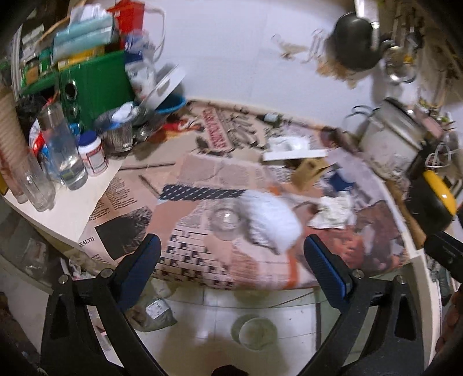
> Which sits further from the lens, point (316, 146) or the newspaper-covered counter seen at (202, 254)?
point (316, 146)
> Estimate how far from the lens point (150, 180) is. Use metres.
about 0.340 m
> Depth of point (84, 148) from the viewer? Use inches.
about 10.7 in
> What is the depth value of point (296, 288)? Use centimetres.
about 24.9 cm
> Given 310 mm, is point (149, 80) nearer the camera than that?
no
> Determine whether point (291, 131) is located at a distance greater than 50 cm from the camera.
yes
